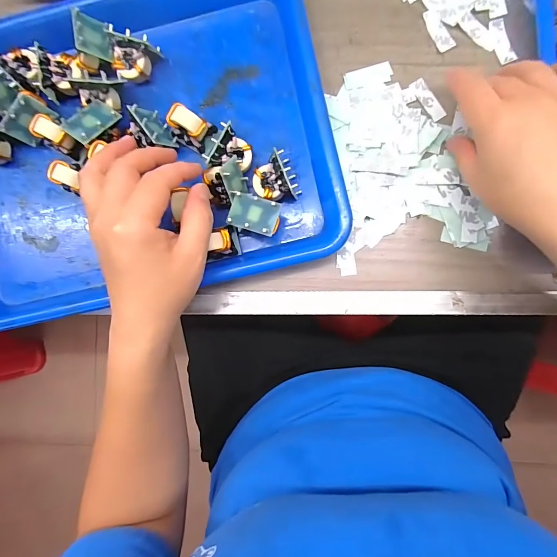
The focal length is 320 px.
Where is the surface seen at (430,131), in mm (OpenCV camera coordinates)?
(127, -124, 256)

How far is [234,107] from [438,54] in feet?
0.587

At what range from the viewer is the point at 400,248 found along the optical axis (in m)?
0.265

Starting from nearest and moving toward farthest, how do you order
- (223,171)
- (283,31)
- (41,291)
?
(223,171) < (283,31) < (41,291)

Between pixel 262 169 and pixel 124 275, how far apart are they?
0.427 feet

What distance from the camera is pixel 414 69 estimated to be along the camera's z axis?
0.260 m

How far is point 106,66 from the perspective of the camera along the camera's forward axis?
0.881 ft

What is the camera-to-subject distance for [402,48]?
0.261 m

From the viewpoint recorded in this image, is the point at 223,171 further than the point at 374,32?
No

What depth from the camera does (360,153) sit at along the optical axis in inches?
10.16

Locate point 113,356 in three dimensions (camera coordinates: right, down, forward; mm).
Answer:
(-118, 55, 234)

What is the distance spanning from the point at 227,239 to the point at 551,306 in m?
0.266

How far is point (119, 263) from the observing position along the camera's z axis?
20.0 cm

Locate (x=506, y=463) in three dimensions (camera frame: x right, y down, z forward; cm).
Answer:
(24.0, 19.3, 32.7)

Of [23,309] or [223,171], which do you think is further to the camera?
[23,309]

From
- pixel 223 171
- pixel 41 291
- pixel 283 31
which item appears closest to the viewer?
pixel 223 171

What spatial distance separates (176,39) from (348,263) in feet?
0.808

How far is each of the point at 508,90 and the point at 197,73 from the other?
0.242 meters

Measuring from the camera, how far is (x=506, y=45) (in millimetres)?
251

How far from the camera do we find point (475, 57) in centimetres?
25.5

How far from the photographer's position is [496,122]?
0.190 m

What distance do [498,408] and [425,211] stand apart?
0.288m

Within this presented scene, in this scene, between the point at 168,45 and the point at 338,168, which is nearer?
the point at 338,168
